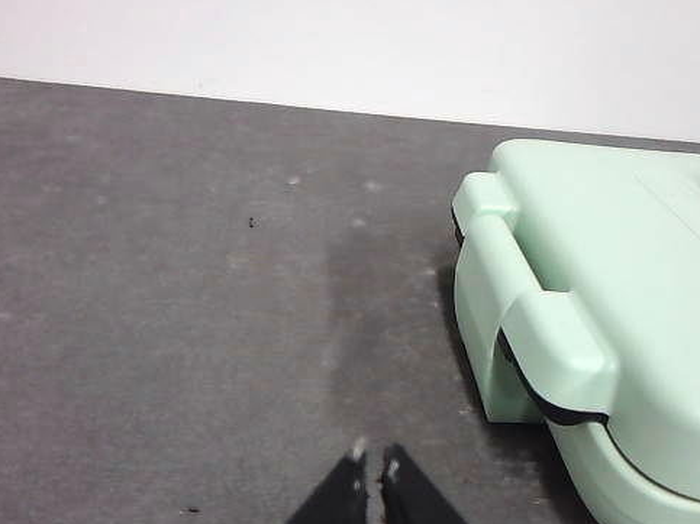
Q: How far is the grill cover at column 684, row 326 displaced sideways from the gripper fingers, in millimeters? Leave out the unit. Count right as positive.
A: 109
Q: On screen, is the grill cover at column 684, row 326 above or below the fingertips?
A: above
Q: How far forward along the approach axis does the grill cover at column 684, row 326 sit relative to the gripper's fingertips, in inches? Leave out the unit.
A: 4.5
